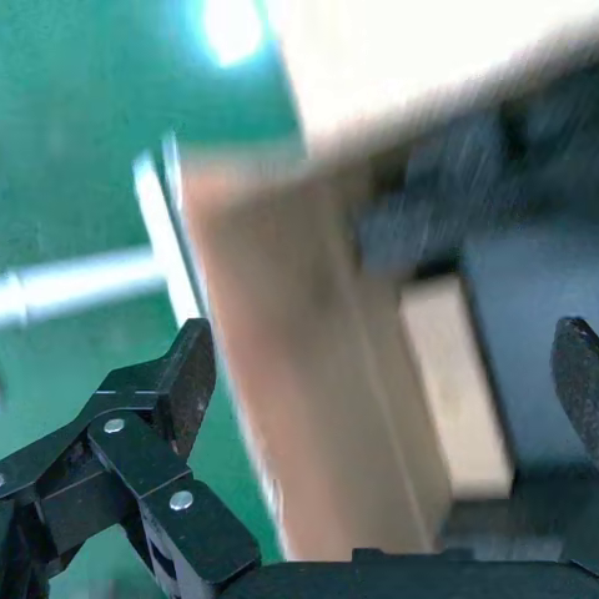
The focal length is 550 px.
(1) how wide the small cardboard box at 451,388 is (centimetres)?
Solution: 5.0
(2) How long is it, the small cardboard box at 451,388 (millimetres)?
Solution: 188
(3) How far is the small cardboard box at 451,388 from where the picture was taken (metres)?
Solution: 0.433
